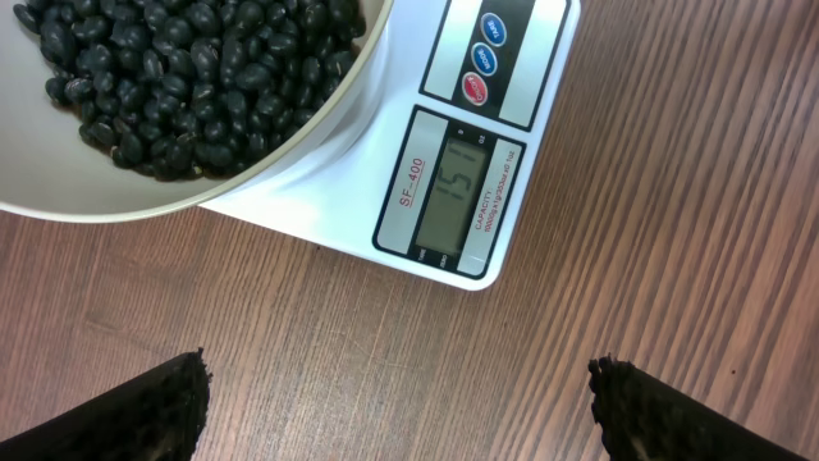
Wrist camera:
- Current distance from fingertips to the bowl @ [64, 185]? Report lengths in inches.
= 5.1
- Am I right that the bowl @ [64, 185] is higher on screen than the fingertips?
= Yes
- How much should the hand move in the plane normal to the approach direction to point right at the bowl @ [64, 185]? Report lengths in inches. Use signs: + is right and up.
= -4.4, 1.1
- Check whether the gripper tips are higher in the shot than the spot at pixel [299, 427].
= Yes
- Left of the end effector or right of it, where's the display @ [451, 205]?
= right
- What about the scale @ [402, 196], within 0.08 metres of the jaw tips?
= No
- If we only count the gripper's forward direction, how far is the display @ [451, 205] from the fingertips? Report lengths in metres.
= 0.106
